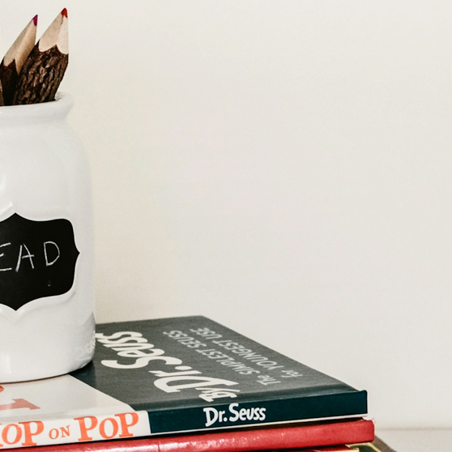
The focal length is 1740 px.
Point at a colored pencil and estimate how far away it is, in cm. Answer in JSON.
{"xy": [44, 65], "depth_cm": 68.4}
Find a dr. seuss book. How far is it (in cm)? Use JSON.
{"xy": [5, 415], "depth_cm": 63.8}
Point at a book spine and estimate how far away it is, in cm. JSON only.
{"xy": [54, 433], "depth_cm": 62.8}
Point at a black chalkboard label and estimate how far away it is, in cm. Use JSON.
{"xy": [7, 261], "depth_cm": 67.8}
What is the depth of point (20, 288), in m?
0.68
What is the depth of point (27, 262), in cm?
68.2
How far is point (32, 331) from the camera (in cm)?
68.8
